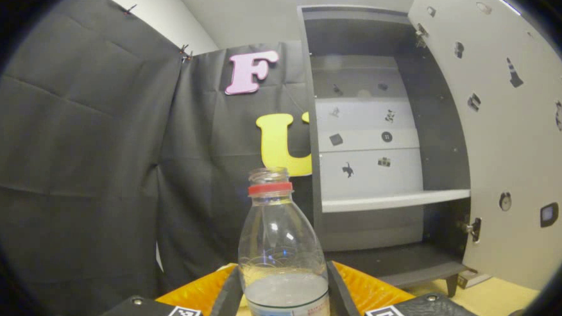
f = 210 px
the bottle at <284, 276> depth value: 0.100 m
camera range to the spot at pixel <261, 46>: 1.119 m
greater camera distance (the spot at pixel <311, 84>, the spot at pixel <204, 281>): the spot at pixel <311, 84>
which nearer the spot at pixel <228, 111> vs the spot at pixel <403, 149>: the spot at pixel <403, 149>
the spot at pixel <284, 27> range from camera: 2.131 m
